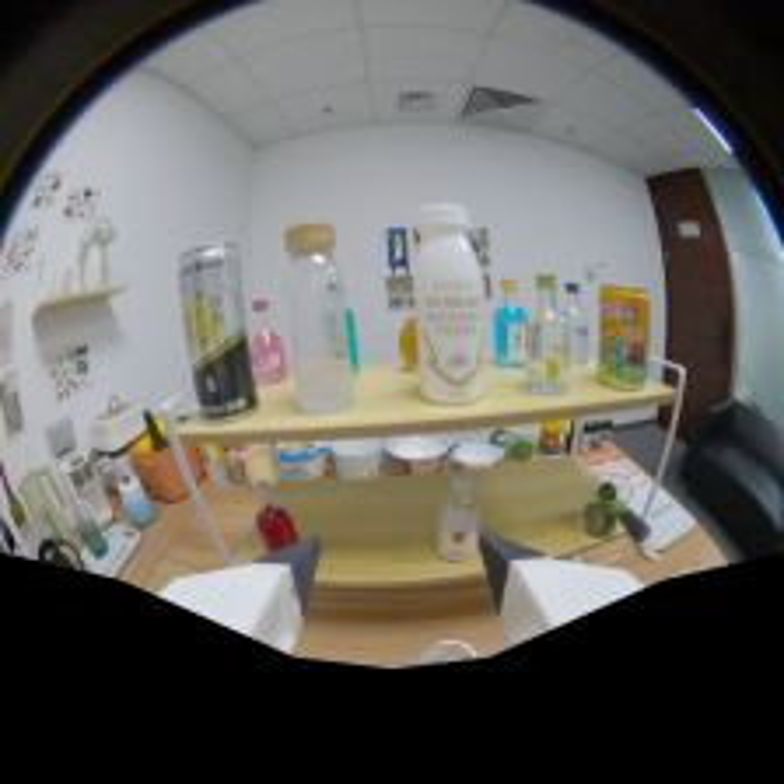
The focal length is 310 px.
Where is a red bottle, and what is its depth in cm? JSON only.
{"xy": [274, 523], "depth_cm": 26.4}
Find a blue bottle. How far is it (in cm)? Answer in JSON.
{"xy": [509, 320], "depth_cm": 30.5}
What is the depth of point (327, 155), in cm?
164.3
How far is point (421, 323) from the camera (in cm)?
21.8
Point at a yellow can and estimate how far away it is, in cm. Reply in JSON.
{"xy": [624, 313], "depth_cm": 19.9}
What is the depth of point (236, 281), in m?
0.21
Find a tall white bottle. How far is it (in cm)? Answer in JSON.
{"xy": [446, 274], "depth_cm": 19.7}
